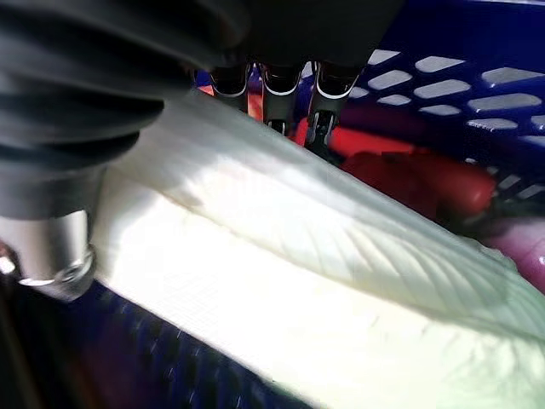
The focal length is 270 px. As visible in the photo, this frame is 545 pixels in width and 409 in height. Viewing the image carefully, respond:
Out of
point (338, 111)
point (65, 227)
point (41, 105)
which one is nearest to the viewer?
point (41, 105)

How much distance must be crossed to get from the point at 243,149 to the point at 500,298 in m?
0.114

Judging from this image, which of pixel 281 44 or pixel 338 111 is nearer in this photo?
pixel 281 44

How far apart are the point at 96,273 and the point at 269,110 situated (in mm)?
112

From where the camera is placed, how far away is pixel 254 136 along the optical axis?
3.67 inches

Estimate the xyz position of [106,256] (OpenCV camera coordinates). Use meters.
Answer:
(-0.057, 0.015, 0.103)

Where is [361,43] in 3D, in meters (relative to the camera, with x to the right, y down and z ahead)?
(0.030, -0.052, 0.081)

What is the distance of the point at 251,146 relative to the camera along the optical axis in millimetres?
92

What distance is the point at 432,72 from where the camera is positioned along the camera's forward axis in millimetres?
140

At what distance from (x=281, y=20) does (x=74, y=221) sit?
0.075 m

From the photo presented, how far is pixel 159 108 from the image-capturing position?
63mm

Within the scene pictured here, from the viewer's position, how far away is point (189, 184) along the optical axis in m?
0.090

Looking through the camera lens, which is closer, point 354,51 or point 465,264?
point 354,51

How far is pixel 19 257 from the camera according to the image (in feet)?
0.235

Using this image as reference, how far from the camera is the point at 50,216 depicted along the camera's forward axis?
6.5 cm

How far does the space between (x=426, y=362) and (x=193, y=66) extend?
0.119 meters

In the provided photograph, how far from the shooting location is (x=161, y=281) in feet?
0.319

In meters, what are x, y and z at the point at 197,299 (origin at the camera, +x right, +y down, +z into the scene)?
(-0.022, 0.030, 0.098)

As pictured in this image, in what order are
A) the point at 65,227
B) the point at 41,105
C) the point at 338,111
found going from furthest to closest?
the point at 338,111, the point at 65,227, the point at 41,105

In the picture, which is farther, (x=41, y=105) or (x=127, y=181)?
(x=127, y=181)

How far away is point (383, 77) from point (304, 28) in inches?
4.43

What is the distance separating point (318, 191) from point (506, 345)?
0.286 ft

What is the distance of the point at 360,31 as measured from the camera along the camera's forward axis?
76 mm
